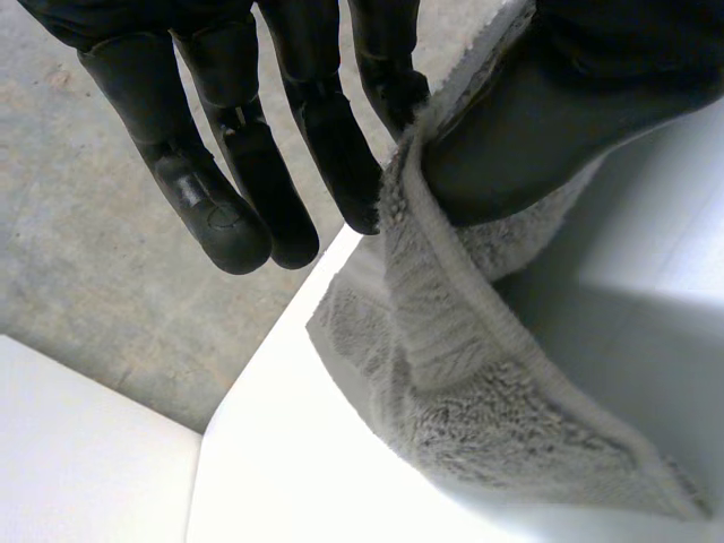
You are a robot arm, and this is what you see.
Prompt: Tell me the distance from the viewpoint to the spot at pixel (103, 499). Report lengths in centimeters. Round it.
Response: 44 cm

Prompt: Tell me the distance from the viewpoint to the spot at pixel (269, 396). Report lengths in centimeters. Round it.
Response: 48 cm

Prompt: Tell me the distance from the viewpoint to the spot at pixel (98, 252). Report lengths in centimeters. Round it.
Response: 60 cm

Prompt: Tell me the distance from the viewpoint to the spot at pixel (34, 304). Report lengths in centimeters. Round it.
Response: 59 cm

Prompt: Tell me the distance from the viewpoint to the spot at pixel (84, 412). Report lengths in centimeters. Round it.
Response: 54 cm

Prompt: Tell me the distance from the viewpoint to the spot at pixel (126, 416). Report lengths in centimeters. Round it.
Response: 58 cm

